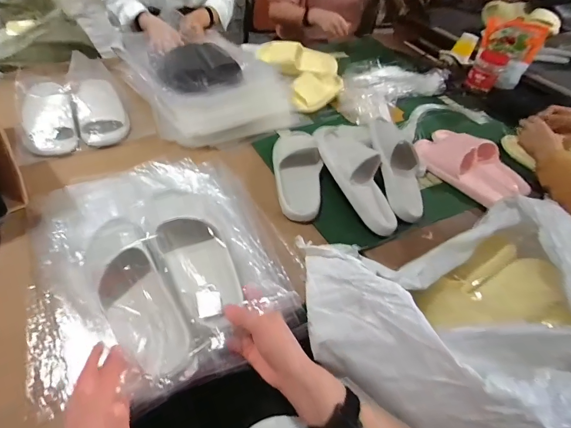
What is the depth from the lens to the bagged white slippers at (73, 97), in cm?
84.1
